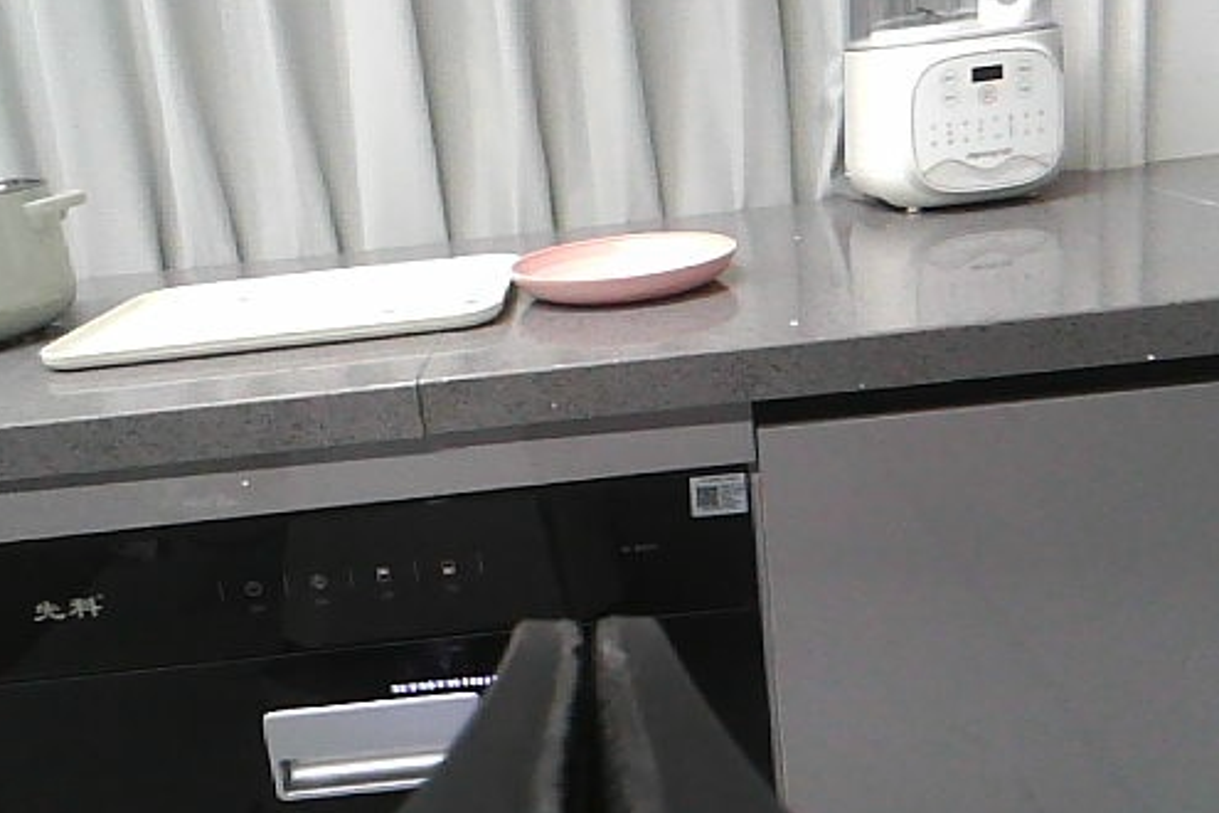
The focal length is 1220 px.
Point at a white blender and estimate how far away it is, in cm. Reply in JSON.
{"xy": [954, 43], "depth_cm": 118.8}
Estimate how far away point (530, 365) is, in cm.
83.9
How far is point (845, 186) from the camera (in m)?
1.420
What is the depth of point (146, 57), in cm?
140.5
